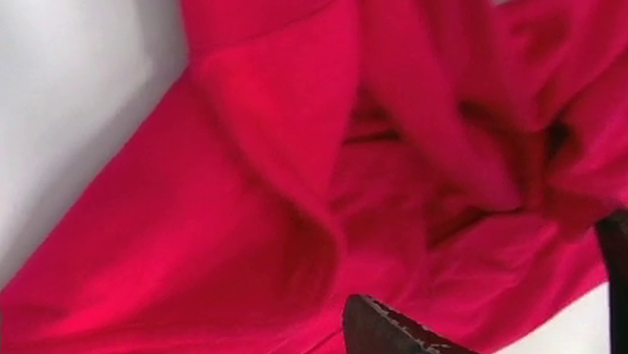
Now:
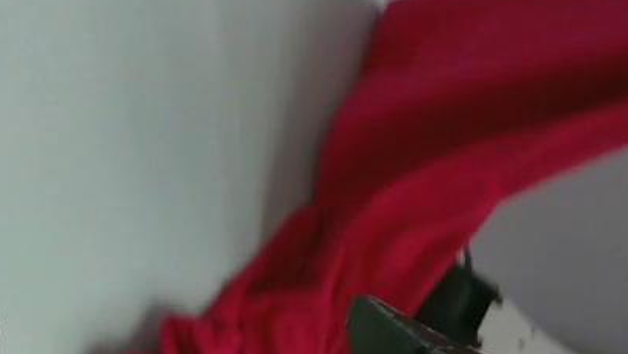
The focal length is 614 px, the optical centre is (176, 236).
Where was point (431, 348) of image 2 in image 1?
on the gripper
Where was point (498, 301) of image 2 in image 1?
out of view
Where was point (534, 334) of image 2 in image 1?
out of view
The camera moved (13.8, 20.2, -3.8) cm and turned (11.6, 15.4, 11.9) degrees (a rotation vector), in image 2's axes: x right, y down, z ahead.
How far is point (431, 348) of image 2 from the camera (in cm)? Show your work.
Same point in image 1: it moves with the camera, so can't triangulate
Depth ≈ 10.6 cm
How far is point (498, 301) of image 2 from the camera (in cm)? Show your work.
Same point in image 1: out of view, so can't triangulate
Depth ≈ 52.1 cm
